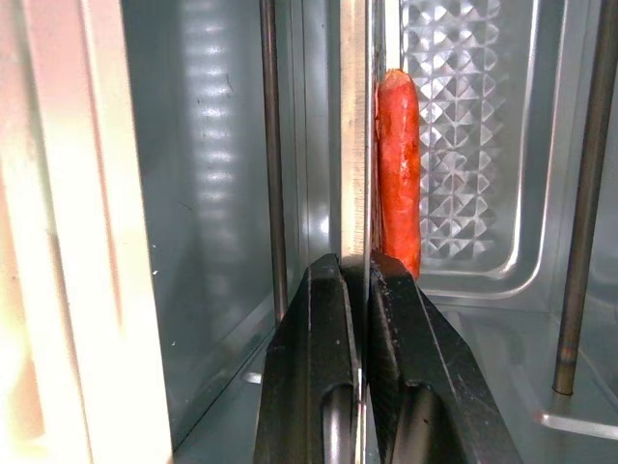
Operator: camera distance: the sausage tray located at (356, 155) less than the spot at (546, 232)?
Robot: yes
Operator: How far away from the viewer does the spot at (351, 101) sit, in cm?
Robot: 7.7 centimeters
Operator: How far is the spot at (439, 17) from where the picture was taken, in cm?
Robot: 24.8 centimeters
